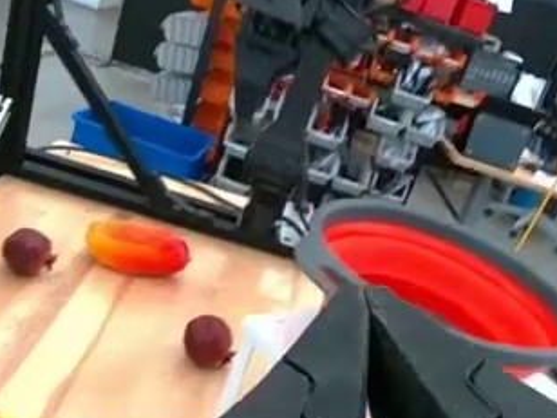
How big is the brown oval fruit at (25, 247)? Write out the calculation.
True span ≈ 5.0 cm
Edge pixels: (17, 230), (39, 274)
Span in pixels = √((39 − 17)² + (274 − 230)²) = 49 px
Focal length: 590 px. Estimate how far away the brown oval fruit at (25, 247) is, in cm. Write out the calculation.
Depth = focal length × true span ÷ span in pixels = 590 × 5.0 ÷ 49 = 60.2 cm
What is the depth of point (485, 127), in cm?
243.6
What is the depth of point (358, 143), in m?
2.626
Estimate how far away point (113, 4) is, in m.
4.985
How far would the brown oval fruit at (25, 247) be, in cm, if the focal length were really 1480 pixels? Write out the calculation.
Depth = focal length × true span ÷ span in pixels = 1480 × 5.0 ÷ 49 = 151.0 cm
